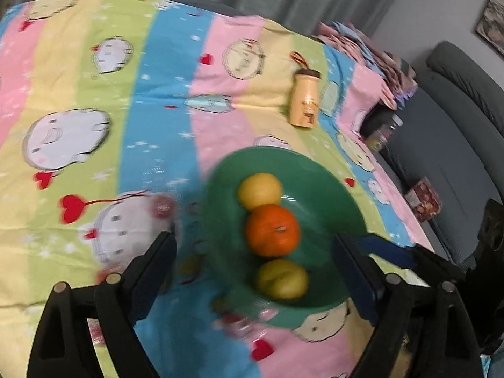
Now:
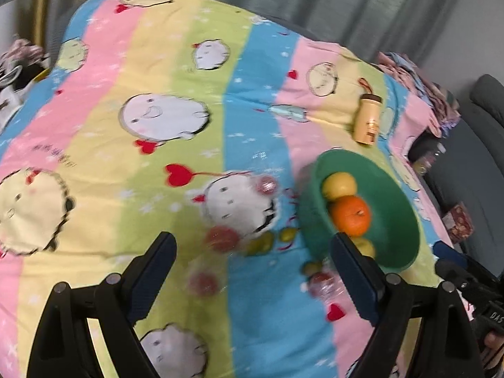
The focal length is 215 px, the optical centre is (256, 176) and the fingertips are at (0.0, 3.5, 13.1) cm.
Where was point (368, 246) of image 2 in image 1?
[296, 275]
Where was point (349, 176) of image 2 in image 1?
[269, 177]
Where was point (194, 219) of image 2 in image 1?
[87, 259]
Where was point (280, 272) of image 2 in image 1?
[185, 311]
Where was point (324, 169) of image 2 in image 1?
[237, 173]
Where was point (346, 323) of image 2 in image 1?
[278, 359]
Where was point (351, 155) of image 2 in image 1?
[270, 151]
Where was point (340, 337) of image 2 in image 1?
[273, 375]
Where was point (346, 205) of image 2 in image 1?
[262, 220]
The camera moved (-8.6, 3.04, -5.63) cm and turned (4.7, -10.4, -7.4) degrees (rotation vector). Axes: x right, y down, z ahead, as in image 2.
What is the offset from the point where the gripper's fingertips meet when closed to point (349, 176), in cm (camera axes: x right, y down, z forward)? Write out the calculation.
In image 1: (269, 177)
Lens distortion: too large to triangulate
Estimated depth ≈ 32.7 cm
Right of the camera ≈ 15.2 cm
Down from the camera ≈ 0.0 cm
Offset = (right, down, depth) - fingertips = (15.2, 0.0, 32.7) - (0.0, 3.5, 13.1) = (15.2, -3.5, 19.6) cm
Between the fingers? no
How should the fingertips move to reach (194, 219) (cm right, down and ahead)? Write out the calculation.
In image 1: (87, 259)
Lens distortion: too large to triangulate
Estimated depth ≈ 24.3 cm
Right of the camera ≈ -7.3 cm
Down from the camera ≈ 5.0 cm
Offset = (right, down, depth) - fingertips = (-7.3, 5.0, 24.3) - (0.0, 3.5, 13.1) = (-7.3, 1.5, 11.2) cm
Between the fingers? no
